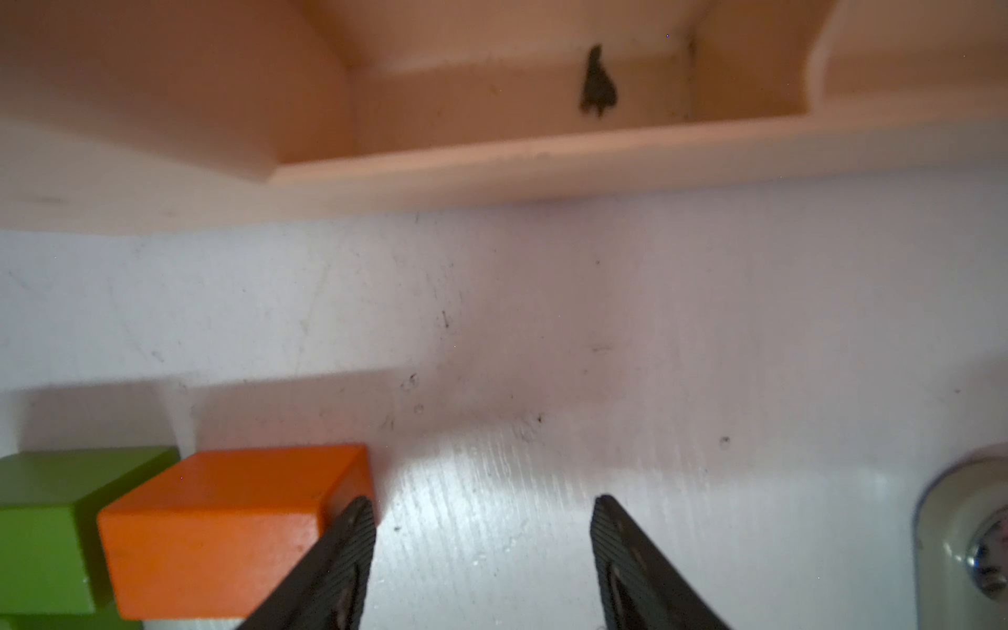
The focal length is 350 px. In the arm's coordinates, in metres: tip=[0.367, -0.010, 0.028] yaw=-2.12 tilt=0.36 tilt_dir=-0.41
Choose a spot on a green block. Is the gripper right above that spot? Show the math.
Green block: pixel (79, 491)
Where the gripper would land: (492, 479)
Error right in the image ≈ -0.113 m
Error up in the image ≈ 0.003 m
Image right, in the arm's axes = (cos(yaw), sin(yaw)) = (cos(-2.12), sin(-2.12)) = (-0.522, -0.853)
Image up, in the arm's axes = (-sin(yaw), cos(yaw)) = (0.853, -0.522)
Move = error right * image right + error up * image up = -0.113 * (-0.522, -0.853) + 0.003 * (0.853, -0.522) = (0.062, 0.095) m
Goal = tip + move = (0.367, -0.010) + (0.062, 0.095) = (0.429, 0.085) m
Distance to move = sqrt(0.062^2 + 0.095^2) = 0.113 m
Lined up (within 0.02 m)? 0.113 >= 0.02, so no
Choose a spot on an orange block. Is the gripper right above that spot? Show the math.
Orange block: pixel (208, 534)
Where the gripper would land: (492, 479)
Error right in the image ≈ -0.073 m
Error up in the image ≈ -0.004 m
Image right, in the arm's axes = (cos(yaw), sin(yaw)) = (cos(-2.12), sin(-2.12)) = (-0.522, -0.853)
Image up, in the arm's axes = (-sin(yaw), cos(yaw)) = (0.853, -0.522)
Move = error right * image right + error up * image up = -0.073 * (-0.522, -0.853) + (-0.004) * (0.853, -0.522) = (0.035, 0.064) m
Goal = tip + move = (0.367, -0.010) + (0.035, 0.064) = (0.402, 0.054) m
Distance to move = sqrt(0.035^2 + 0.064^2) = 0.073 m
Lined up (within 0.02 m)? 0.073 >= 0.02, so no
